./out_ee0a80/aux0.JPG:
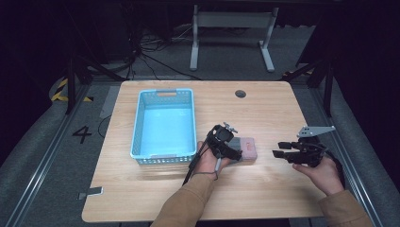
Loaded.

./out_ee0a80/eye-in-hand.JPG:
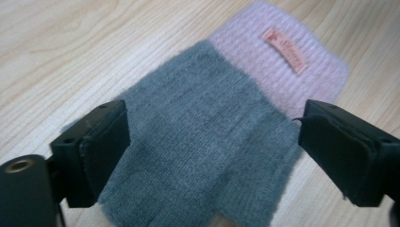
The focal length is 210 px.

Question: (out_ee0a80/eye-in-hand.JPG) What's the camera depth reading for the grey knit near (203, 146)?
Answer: 122 millimeters

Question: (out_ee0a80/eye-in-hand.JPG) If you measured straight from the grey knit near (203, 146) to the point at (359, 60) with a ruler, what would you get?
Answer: 157 millimeters

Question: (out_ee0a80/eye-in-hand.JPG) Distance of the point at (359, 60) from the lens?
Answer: 173 millimeters

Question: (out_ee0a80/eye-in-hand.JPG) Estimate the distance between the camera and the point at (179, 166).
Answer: 118 millimeters

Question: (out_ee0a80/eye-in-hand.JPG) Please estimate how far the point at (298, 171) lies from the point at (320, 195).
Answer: 19 millimeters

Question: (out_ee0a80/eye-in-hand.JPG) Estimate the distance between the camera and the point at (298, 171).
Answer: 134 millimeters

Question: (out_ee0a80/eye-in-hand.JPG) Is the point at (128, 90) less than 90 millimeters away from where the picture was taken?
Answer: no

